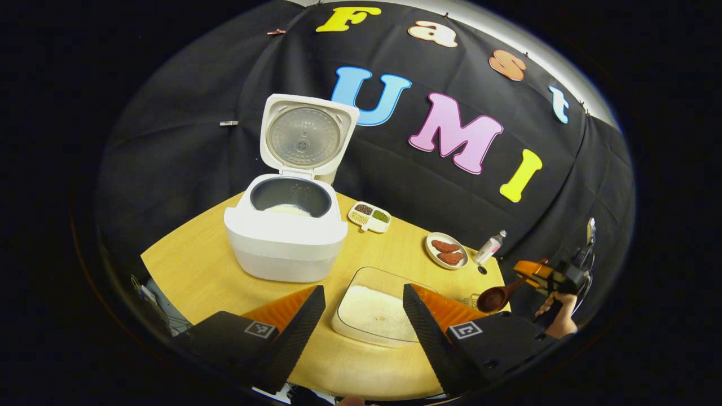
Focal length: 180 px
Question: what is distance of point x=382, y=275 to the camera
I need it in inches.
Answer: 14.6 inches

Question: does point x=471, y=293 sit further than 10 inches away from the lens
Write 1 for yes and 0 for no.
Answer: 1

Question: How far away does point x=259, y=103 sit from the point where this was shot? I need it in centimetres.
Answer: 67.3 centimetres

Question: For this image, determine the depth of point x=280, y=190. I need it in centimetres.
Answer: 49.2 centimetres

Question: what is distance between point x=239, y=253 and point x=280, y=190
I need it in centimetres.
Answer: 27.1 centimetres

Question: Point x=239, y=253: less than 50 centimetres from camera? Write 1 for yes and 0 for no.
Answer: 1

